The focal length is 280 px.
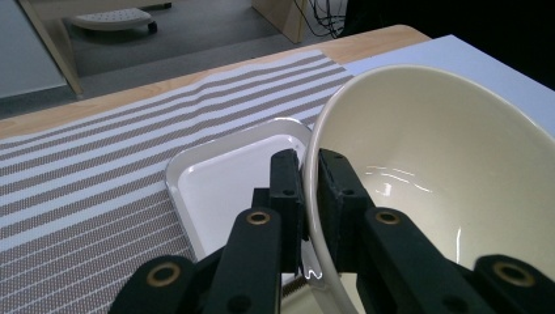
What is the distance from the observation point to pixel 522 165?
10.5 centimetres

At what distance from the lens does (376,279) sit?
0.063m

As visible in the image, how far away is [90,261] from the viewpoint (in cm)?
21.2

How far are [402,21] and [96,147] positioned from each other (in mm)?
1350

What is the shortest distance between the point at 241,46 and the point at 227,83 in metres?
1.307

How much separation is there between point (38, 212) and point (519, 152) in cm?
32.1

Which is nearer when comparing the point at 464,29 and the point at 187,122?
the point at 187,122

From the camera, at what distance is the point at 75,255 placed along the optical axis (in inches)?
8.41

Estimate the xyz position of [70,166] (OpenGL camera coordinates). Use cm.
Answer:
(-19.6, -1.0, -26.6)

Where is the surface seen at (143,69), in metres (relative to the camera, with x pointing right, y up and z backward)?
(-0.639, 0.414, -1.349)

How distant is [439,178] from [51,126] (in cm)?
38.1

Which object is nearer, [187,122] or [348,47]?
[187,122]

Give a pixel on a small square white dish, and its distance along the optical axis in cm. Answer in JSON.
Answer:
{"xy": [223, 177], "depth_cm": 26.9}

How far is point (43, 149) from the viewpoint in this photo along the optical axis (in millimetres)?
278

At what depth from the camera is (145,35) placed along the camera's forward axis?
61.29 inches

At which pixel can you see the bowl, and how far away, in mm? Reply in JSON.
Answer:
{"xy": [424, 162], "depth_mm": 138}

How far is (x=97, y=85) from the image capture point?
1.253 meters

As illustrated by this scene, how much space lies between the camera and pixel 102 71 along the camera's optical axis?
4.332 feet

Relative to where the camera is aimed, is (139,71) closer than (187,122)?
No
